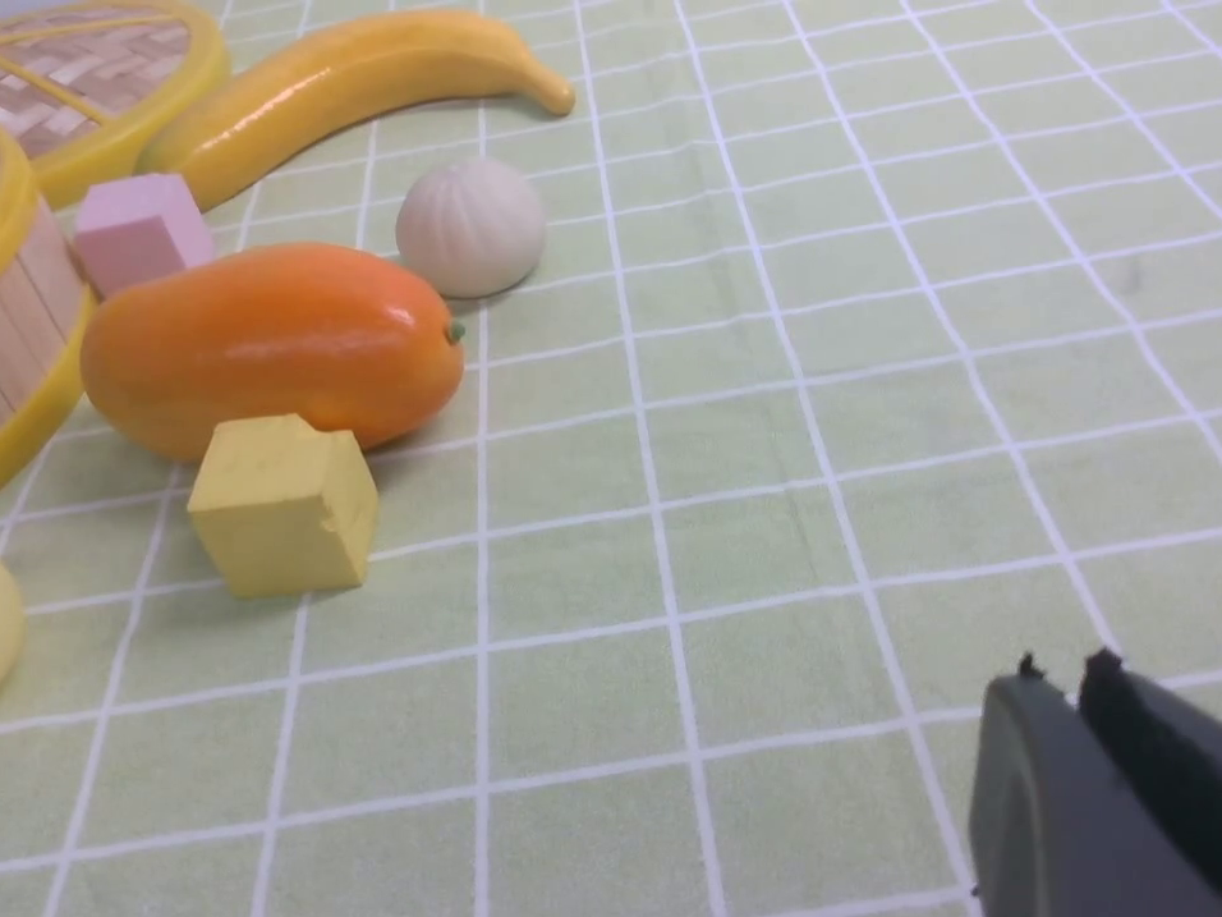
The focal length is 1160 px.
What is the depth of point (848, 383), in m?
0.351
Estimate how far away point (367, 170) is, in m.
0.495
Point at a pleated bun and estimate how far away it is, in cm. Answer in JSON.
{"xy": [471, 228], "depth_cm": 39.0}
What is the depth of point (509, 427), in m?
0.361
